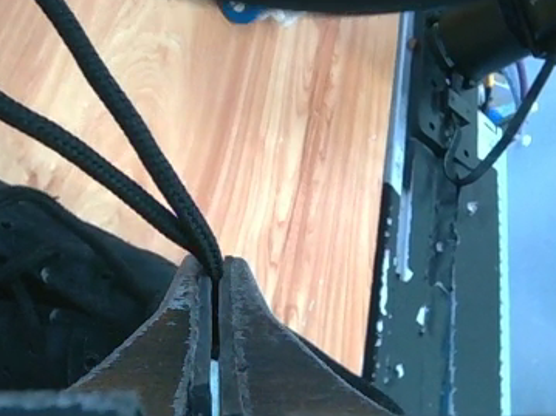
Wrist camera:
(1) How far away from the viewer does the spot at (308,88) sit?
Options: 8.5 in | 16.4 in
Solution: 16.4 in
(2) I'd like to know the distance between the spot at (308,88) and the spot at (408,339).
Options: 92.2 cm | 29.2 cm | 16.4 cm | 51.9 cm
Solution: 16.4 cm
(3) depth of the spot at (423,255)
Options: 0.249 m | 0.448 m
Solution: 0.448 m
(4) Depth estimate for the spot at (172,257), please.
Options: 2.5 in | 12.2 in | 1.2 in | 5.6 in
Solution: 12.2 in
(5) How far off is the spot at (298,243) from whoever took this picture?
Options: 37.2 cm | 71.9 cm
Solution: 37.2 cm
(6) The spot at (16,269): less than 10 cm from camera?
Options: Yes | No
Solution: No
